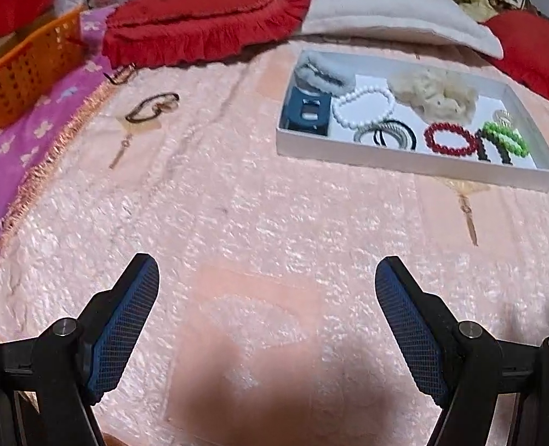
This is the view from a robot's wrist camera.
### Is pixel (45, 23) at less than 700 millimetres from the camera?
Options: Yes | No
Yes

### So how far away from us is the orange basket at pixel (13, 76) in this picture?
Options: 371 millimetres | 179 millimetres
371 millimetres

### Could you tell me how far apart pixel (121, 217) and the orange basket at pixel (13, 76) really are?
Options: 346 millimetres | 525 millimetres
346 millimetres

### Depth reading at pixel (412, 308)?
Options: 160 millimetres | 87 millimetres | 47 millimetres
87 millimetres

